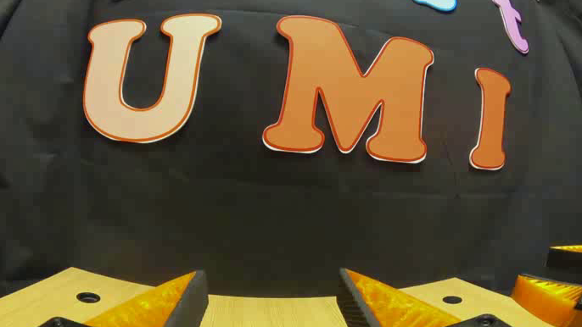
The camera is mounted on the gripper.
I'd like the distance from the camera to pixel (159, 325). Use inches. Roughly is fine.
3
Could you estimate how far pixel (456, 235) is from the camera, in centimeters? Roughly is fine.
60
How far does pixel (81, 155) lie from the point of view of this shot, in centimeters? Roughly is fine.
42
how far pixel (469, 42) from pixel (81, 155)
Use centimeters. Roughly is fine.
95
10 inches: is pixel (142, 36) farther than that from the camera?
Yes.
